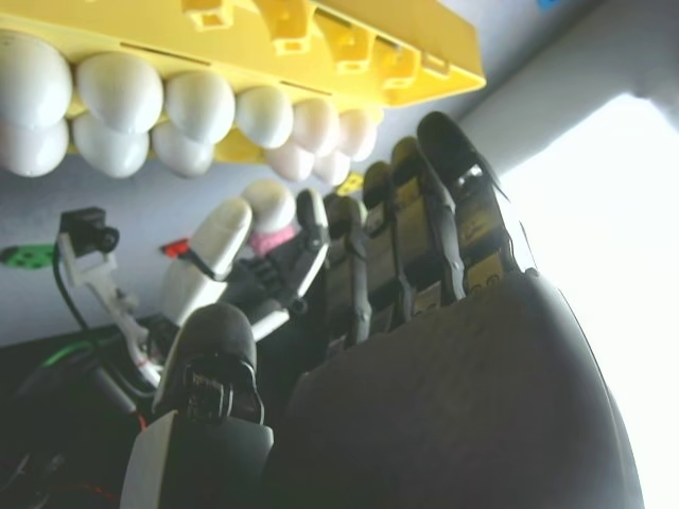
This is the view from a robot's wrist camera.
What is the distance between the camera and the spot at pixel <169, 177>, in centimeters? A rough figure will do.
32 centimeters
Could you estimate how far the spot at pixel <221, 129> is from the camera, in centimeters? A rough figure will do.
20 centimeters
Looking at this photo, what's the depth of the spot at pixel <189, 221>, in centimeters? A rough figure will do.
41 centimeters
Please report the distance between the lens and the spot at pixel <136, 111>. Give it in centimeters. A rough figure will do.
17 centimeters
